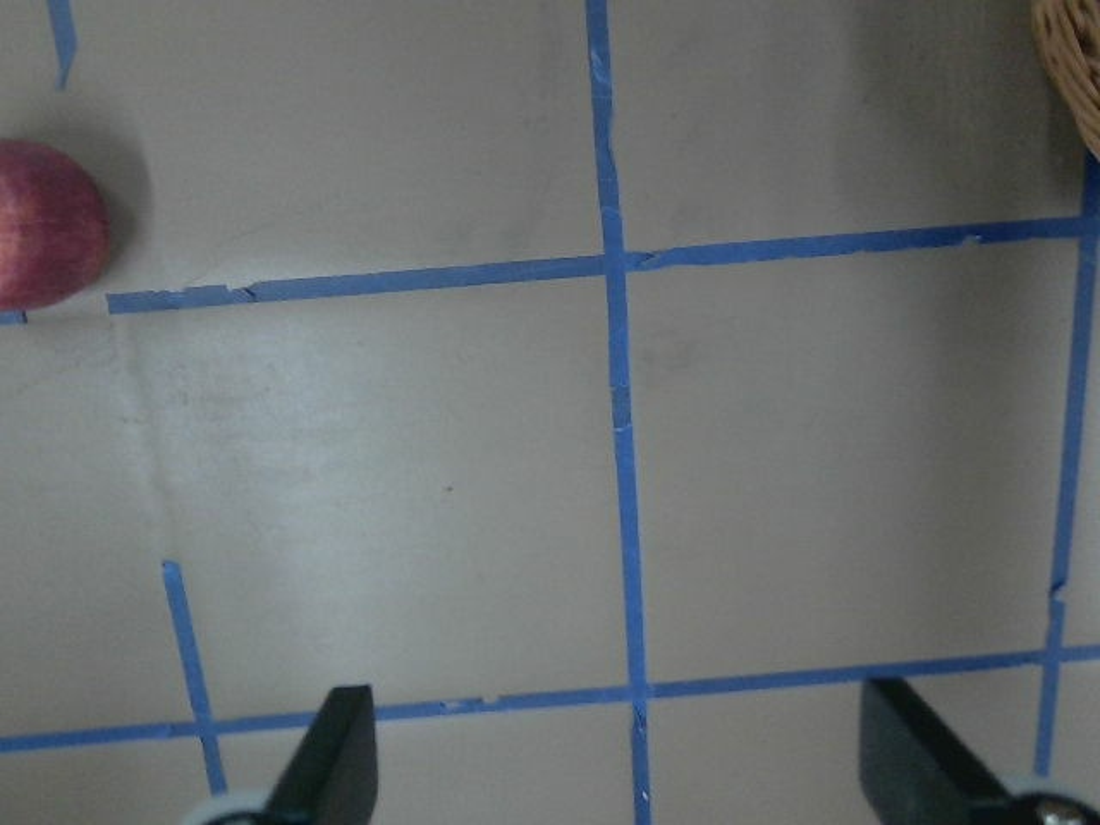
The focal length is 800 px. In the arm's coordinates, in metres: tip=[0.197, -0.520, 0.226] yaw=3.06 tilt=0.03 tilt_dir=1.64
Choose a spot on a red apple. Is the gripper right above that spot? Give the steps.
Red apple: pixel (50, 222)
Going straight down, the gripper lands at: (577, 465)
Gap right in the image ~ -0.219 m
Gap up in the image ~ 0.117 m
Image right, in the arm's axes = (cos(yaw), sin(yaw)) = (cos(3.06), sin(3.06)) = (-0.997, 0.082)
Image up, in the arm's axes = (-sin(yaw), cos(yaw)) = (-0.082, -0.997)
Move = gap right * image right + gap up * image up = -0.219 * (-0.997, 0.082) + 0.117 * (-0.082, -0.997) = (0.209, -0.135) m
Goal = tip + move = (0.197, -0.520) + (0.209, -0.135) = (0.406, -0.655) m
Distance to move = sqrt(0.209**2 + (-0.135)**2) = 0.249 m
Lined up (within 0.02 m)? 0.249 >= 0.02, so no
